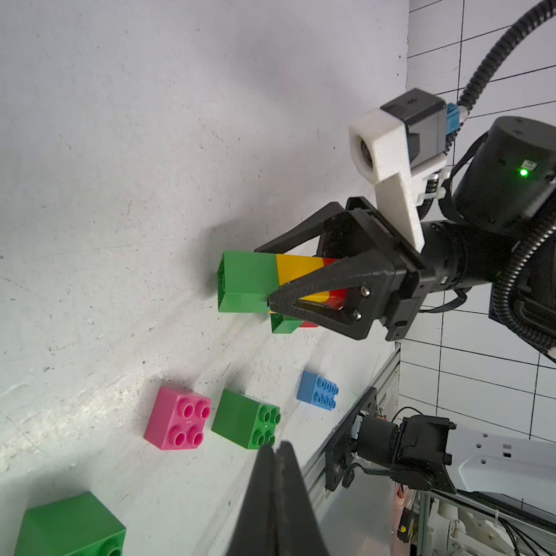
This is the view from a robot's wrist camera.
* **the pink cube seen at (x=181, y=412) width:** 3.6 cm
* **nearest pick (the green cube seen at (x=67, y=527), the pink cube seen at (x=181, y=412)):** The green cube
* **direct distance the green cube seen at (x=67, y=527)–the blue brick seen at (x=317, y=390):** 26.7 cm
